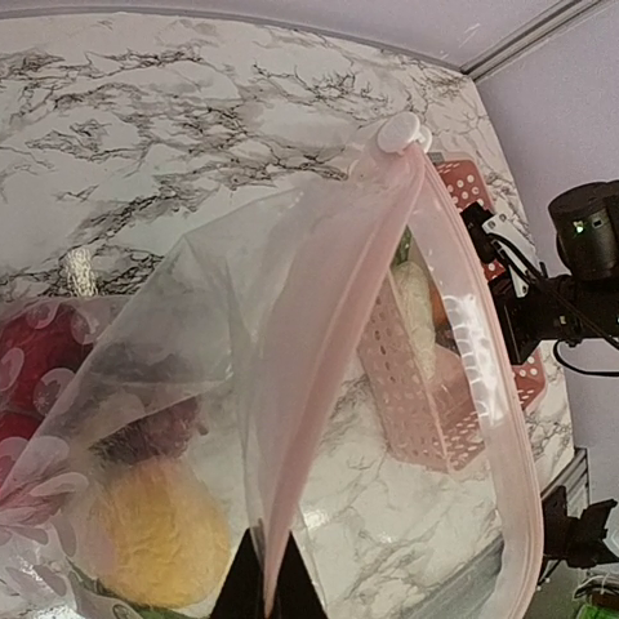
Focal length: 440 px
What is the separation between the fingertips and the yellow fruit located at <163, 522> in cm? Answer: about 11.0 cm
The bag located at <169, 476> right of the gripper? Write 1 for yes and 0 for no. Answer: 0
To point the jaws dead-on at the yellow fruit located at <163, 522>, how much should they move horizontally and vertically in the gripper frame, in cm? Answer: left: 4.8 cm, then down: 7.6 cm
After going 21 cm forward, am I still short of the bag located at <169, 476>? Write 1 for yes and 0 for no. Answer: 0
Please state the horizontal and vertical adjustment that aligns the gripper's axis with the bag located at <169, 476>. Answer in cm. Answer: left: 4.8 cm, then down: 6.7 cm
